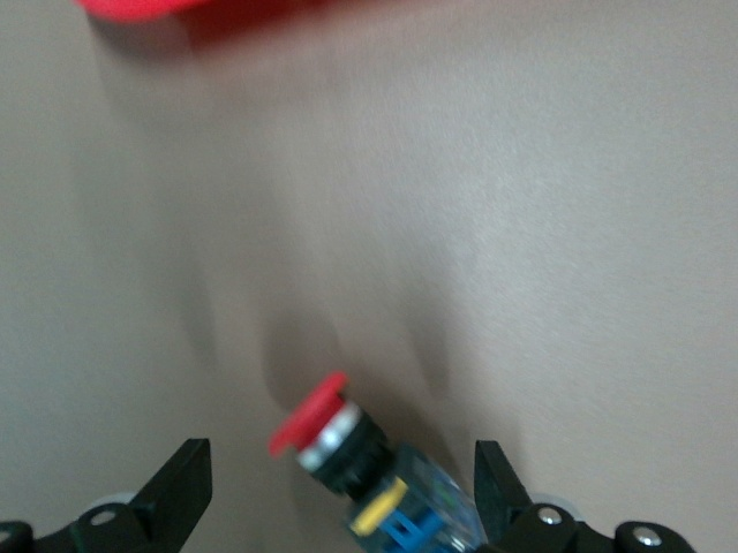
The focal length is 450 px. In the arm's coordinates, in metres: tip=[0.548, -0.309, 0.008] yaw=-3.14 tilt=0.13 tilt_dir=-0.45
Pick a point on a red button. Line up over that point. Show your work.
Red button: at (336, 432)
Spot straight below the gripper: (344, 450)
Error right in the image ≈ 0.001 m
Error up in the image ≈ 0.014 m
Image right, in the arm's axes = (cos(yaw), sin(yaw)) = (cos(-3.14), sin(-3.14)) = (-1.000, -0.002)
Image up, in the arm's axes = (-sin(yaw), cos(yaw)) = (0.002, -1.000)
Move = error right · image right + error up · image up = 0.001 · (-1.000, -0.002) + 0.014 · (0.002, -1.000) = (-0.001, -0.014) m
Target = tip + move = (0.548, -0.309) + (-0.001, -0.014) = (0.547, -0.323) m
Length of the move = √((-0.001)² + (-0.014)²) = 0.014 m
Already lined up (within 0.02 m)? 0.014 < 0.02, so yes
